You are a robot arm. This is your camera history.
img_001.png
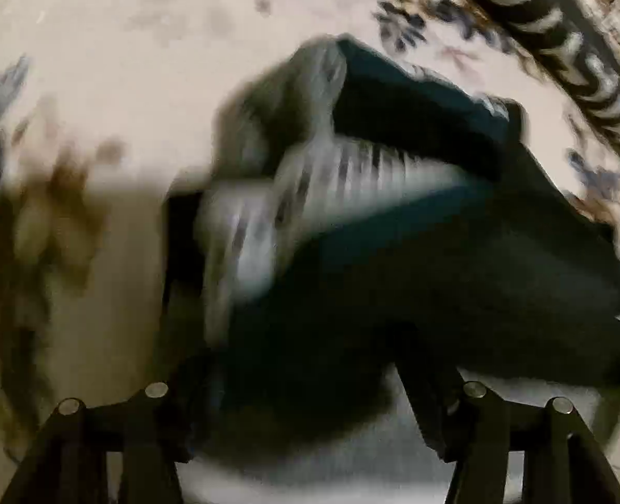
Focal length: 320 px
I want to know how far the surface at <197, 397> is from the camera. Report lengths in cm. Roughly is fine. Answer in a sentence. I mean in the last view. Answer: That's 8cm.
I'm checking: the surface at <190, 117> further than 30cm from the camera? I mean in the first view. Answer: no
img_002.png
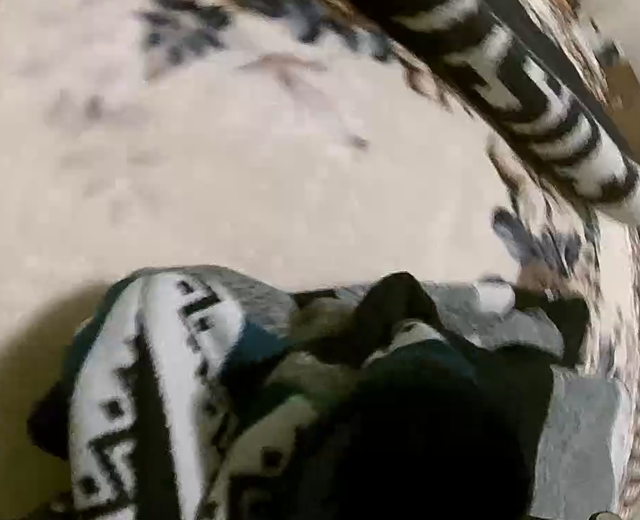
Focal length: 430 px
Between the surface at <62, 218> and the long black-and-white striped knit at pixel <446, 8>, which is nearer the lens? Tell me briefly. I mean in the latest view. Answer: Going with the surface at <62, 218>.
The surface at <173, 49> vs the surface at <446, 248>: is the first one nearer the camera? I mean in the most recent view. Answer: yes
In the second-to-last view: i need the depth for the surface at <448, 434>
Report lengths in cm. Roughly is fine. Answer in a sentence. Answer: Its depth is about 7cm.
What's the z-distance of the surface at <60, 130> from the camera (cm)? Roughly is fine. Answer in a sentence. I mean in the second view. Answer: It's roughly 12cm from the lens.
